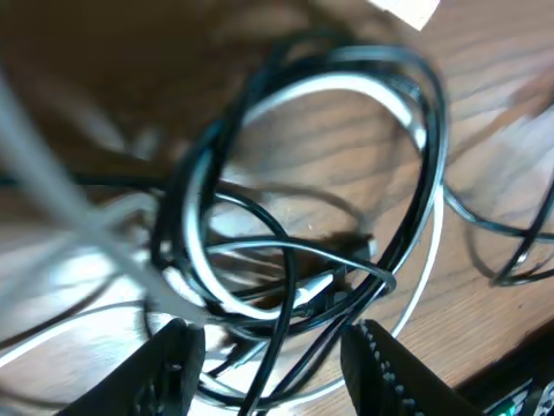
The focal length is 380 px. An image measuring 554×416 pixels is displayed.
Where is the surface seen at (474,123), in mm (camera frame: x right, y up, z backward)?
(79, 34, -150)

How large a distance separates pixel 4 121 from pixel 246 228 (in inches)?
2.79

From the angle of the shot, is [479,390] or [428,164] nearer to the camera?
[428,164]

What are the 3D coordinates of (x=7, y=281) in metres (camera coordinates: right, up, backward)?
(-0.072, -0.020, -0.099)

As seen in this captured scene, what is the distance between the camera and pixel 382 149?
0.442 feet

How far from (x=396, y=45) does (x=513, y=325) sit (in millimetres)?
236

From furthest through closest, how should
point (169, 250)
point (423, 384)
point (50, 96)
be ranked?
point (169, 250) > point (50, 96) > point (423, 384)

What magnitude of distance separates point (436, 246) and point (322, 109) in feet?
0.306

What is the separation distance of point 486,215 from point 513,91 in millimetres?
61

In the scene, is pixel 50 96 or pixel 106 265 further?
pixel 106 265

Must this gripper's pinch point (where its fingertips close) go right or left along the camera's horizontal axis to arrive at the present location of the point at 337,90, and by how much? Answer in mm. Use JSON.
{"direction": "right", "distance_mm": 20}

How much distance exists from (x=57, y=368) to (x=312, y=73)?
0.120m

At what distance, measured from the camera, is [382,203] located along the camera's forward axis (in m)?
0.148

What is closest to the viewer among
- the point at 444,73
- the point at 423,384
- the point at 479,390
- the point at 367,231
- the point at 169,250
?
the point at 423,384

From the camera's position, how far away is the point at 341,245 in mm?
149

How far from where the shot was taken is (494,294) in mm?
228

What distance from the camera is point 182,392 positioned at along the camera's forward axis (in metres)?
0.087

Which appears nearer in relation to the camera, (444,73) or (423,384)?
(423,384)

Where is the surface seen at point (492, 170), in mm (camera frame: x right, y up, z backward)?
(97, 17, -170)

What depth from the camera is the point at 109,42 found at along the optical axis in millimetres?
84

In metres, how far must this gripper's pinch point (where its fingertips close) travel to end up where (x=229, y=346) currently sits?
0.056

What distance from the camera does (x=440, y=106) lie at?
132 millimetres

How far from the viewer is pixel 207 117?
102 millimetres

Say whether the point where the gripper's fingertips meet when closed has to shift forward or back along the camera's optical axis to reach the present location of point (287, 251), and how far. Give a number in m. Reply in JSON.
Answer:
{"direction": "forward", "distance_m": 0.031}

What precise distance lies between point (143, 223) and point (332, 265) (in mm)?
74

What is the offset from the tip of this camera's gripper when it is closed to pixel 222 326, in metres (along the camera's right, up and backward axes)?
(-0.017, -0.006, -0.032)

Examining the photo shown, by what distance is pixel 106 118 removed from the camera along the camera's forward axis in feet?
0.299
